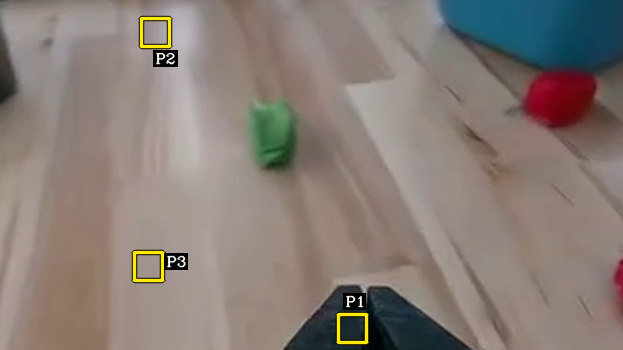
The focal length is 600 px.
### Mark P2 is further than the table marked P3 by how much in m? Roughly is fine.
0.17 m

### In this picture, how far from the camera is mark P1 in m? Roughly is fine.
0.08 m

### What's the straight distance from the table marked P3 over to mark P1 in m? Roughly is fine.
0.18 m

